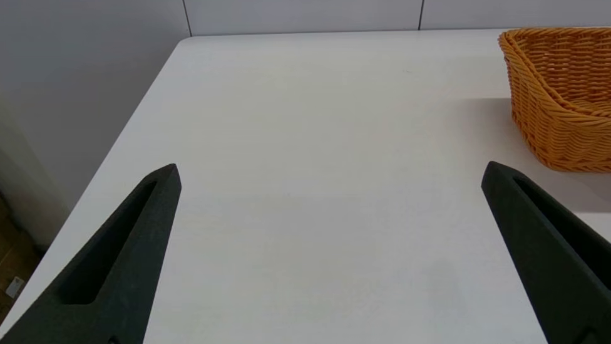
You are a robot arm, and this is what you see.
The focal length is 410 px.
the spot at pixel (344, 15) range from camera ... 27.0 in
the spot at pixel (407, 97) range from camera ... 21.2 in
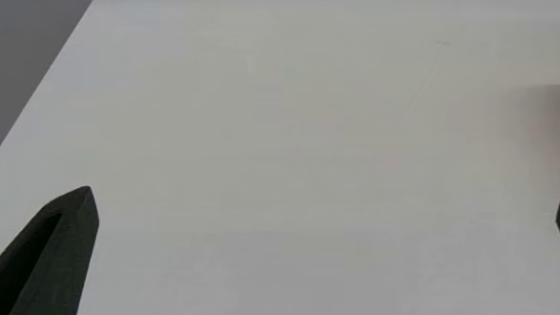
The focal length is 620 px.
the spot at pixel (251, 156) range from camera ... 18.2 in
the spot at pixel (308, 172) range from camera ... 17.6 in
